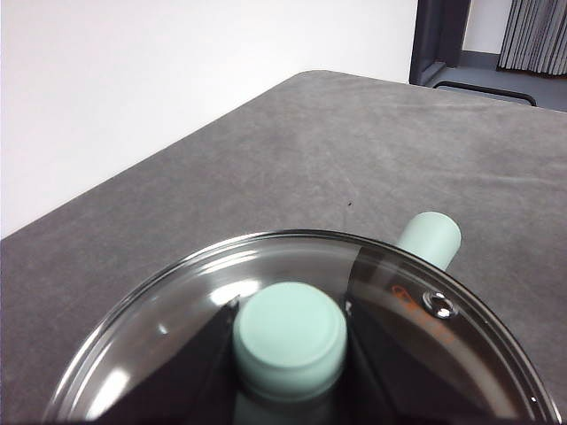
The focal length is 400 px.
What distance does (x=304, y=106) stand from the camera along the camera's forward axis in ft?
2.163

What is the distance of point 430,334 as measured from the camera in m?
0.161

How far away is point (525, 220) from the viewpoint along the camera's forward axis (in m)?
0.418

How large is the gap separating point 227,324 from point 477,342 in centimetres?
10.3

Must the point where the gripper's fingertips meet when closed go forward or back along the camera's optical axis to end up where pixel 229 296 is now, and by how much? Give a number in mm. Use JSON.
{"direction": "forward", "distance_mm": 54}

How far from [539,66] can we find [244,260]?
3.212 metres

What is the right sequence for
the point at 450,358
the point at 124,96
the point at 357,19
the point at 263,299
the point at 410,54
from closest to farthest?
the point at 263,299, the point at 450,358, the point at 124,96, the point at 357,19, the point at 410,54

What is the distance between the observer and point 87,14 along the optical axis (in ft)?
1.403

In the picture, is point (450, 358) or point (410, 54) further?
point (410, 54)

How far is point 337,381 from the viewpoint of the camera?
0.102 m

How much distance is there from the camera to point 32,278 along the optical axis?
38.0cm

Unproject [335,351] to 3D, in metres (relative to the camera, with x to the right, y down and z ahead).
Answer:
(0.011, 0.035, 0.101)

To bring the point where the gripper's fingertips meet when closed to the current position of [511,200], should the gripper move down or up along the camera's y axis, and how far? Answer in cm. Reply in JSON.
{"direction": "up", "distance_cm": 4.3}

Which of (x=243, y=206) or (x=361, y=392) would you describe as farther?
(x=243, y=206)

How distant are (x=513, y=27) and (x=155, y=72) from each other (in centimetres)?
293.3

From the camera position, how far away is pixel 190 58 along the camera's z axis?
557mm

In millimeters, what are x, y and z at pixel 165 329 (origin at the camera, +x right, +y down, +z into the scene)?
(-51, 47, 164)

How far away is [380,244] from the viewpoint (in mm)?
182

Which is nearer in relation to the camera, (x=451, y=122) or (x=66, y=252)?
(x=66, y=252)

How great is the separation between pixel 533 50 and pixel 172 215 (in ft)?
9.985

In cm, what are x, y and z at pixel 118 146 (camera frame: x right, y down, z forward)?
(-21.6, -8.4, 50.8)

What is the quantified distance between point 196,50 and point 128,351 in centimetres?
49.7

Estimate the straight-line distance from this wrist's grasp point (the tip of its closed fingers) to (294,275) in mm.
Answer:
59

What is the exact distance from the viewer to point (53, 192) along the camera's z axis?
46.0cm

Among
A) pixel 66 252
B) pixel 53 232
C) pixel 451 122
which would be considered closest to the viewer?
pixel 66 252

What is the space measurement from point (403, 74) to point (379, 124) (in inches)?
29.14

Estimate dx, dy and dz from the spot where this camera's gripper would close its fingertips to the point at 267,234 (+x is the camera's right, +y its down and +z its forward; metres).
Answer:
(-0.011, -0.020, 0.063)
